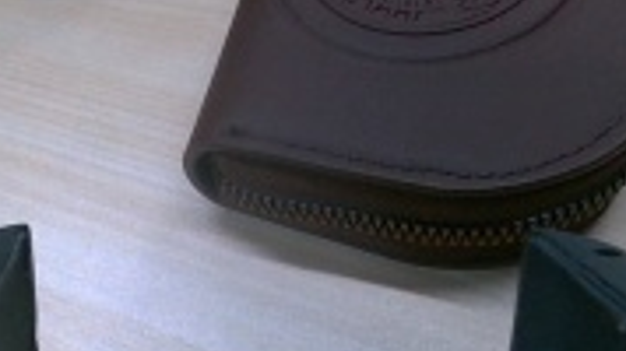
Work out which of the spot at (x=314, y=331) and the spot at (x=8, y=82) is closer to the camera.
[a] the spot at (x=314, y=331) [b] the spot at (x=8, y=82)

[a] the spot at (x=314, y=331)

Depth check: is the pouch at (x=448, y=19) in front of the spot at (x=613, y=314) from the camera's point of view?
[a] Yes [b] No

[b] No

what is distance of the spot at (x=54, y=229) to the camera
[a] 80 mm [b] 357 mm [c] 169 mm [d] 38 mm

[c] 169 mm

